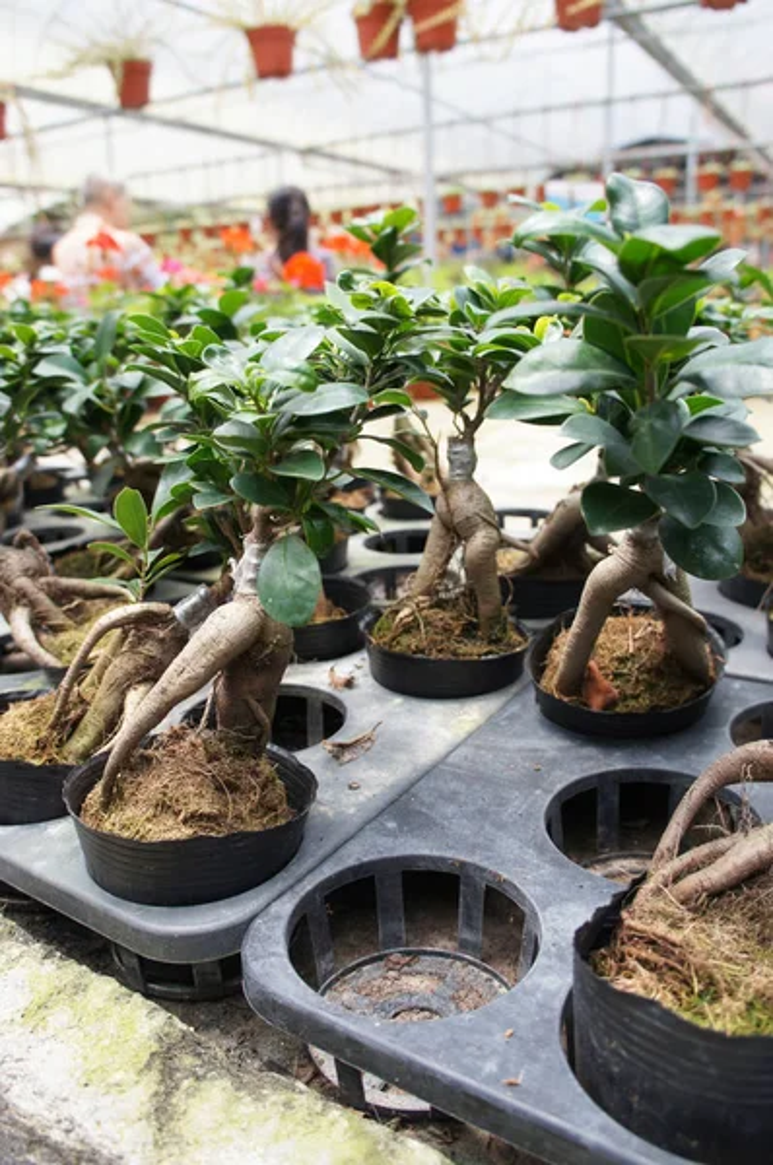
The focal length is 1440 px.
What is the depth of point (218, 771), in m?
0.69
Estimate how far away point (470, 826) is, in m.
0.73
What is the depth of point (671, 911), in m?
0.59
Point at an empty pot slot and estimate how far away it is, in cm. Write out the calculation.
Location: (630, 818)
Edges: (548, 830), (744, 804)
Size in the image = √((744 − 548)² + (830 − 804)²) = 198 px
Actual size ≈ 11.2 cm
Distance from the camera = focal length × actual size / size in the image = 1440 × 11.2 / 198 = 81.5 cm
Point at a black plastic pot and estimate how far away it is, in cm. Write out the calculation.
Location: (193, 853)
Edges: (84, 857), (302, 835)
Size in the image = √((302 − 84)² + (857 − 835)²) = 219 px
Actual size ≈ 10.2 cm
Distance from the camera = focal length × actual size / size in the image = 1440 × 10.2 / 219 = 67.1 cm
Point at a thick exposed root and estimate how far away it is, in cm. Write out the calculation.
Location: (189, 674)
Edges: (101, 787), (257, 599)
Size in the image = √((257 − 101)² + (787 − 599)²) = 244 px
Actual size ≈ 11.7 cm
Distance from the camera = focal length × actual size / size in the image = 1440 × 11.7 / 244 = 69.0 cm
